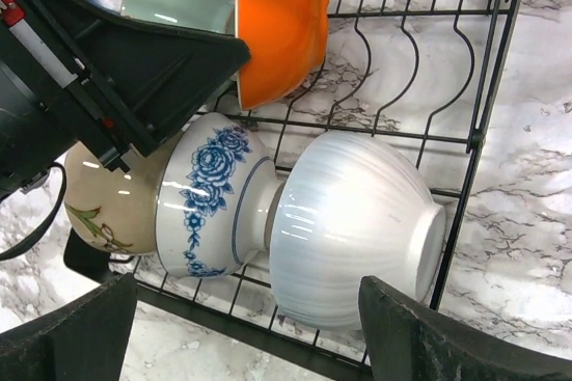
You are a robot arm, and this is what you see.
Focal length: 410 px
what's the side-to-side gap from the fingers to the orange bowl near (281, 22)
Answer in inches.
right: 0.8 inches

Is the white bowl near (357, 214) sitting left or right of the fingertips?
right

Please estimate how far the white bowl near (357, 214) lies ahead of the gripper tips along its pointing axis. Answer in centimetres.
~4.9 centimetres

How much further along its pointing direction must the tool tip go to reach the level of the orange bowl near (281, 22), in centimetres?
~17.2 centimetres

